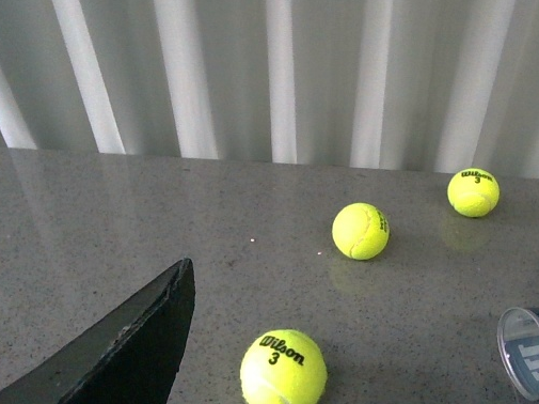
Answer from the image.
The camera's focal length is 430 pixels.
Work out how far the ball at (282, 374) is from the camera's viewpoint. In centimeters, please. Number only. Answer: 31.4
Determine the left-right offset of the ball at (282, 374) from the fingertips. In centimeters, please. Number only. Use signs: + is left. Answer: 4.1
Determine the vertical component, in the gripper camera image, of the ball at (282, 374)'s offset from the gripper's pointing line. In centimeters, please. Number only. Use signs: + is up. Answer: -20.7
